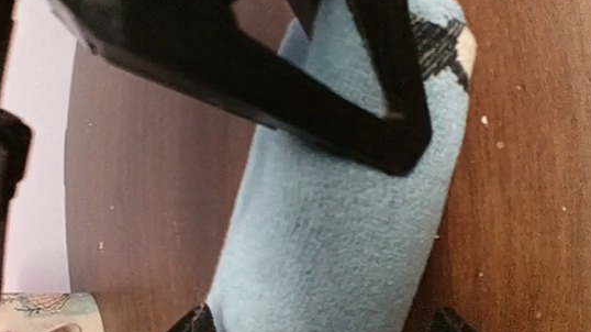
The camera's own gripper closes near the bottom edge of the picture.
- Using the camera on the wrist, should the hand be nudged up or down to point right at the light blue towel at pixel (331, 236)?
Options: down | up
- up
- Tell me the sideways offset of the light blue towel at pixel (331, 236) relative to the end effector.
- Right: 0.2 cm.
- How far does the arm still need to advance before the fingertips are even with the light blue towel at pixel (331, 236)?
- 0.6 cm.
